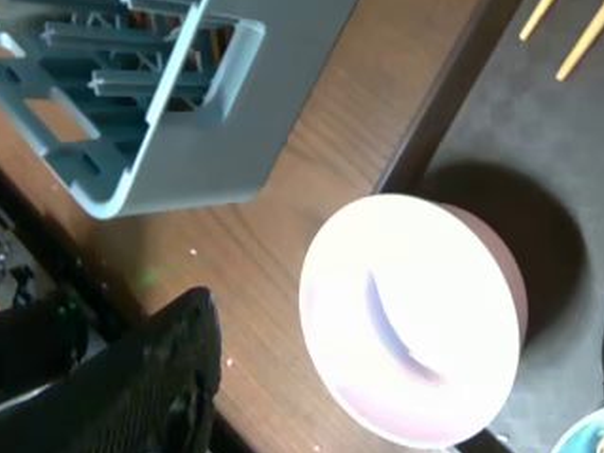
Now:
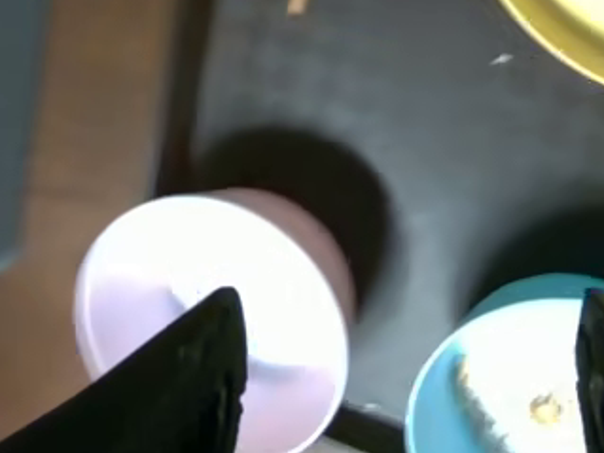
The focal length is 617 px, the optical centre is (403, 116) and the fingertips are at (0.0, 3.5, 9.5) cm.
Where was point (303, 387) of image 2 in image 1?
[459, 397]
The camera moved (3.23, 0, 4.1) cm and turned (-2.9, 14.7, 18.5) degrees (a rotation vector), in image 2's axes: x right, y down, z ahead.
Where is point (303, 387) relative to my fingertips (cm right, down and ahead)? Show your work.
In image 1: (459, 397)
Lens distortion: small
Corrected for the turn = (459, 397) rotated by (2.9, -14.7, -18.5) degrees = (382, 352)
Parallax in x = 382 - 303 = 79 px
Pixels from centre = 382 - 403 = -21 px
Depth = (focal length * move right - pixels from centre * move ahead) / parallax = (617 * 3.23 - (-21) * 4.1) / 79 = (1992.91 - (-86.1)) / 79 = 2079.01 / 79 = 26.3 cm
Right of the camera = (x - centre x) * depth / focal length = (303 - 403) * 26.3 / 617 = -4.3 cm
Down from the camera = (y - centre y) * depth / focal length = (387 - 116) * 26.3 / 617 = 11.6 cm
From the fingertips = (right, down, depth) - fingertips = (-4.3, 11.6, 26.3) - (0.0, 3.5, 9.5) = (-4.3, 8.1, 16.8) cm
Would the fingertips close on that exact spot? no
